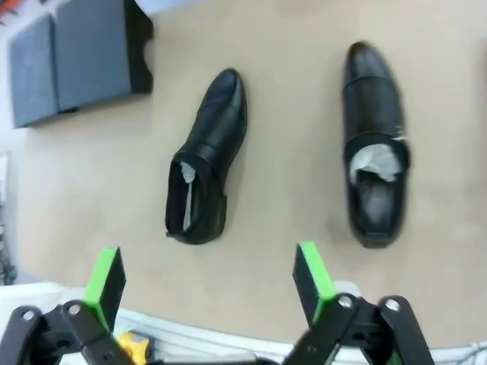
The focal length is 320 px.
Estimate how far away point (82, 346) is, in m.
0.08
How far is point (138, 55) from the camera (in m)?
0.56
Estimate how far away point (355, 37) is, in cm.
41.9
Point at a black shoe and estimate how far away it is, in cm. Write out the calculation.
Position in the image: (196, 209)
Endpoints: (186, 243), (225, 70)
Span in pixels = sqrt((225 - 186)**2 + (243 - 70)**2) = 177 px
Actual span ~ 26.8 cm
Distance from the camera = focal length * actual span / span in pixels = 320 * 26.8 / 177 = 48.5 cm
